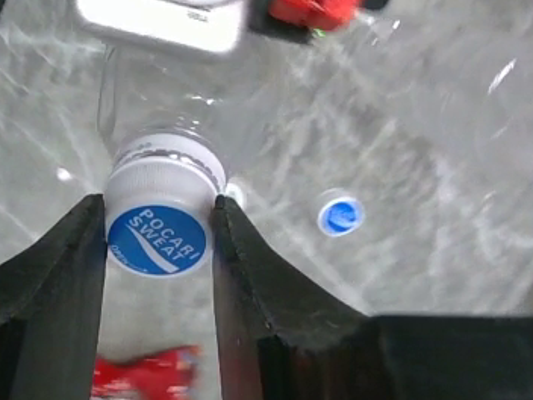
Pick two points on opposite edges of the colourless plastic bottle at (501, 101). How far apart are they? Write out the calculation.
True size ≈ 6.1 cm
Opposite edges: (489, 174), (513, 37)
Size in the image = √((513 - 489)² + (174 - 37)²) = 139 px
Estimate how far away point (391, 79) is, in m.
0.395
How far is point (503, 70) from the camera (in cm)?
24.5
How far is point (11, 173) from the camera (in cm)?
38.9
